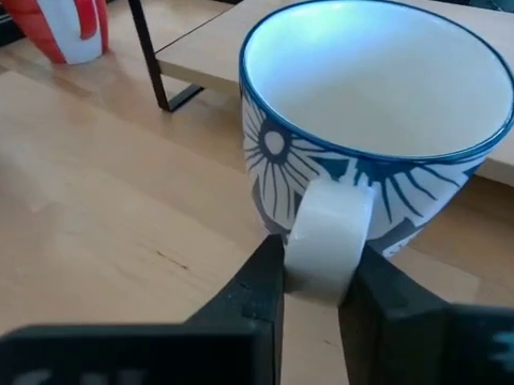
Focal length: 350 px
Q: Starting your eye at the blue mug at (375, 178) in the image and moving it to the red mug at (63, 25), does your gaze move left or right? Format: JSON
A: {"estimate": "left"}
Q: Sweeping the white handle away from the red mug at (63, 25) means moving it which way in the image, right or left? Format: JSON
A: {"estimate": "right"}
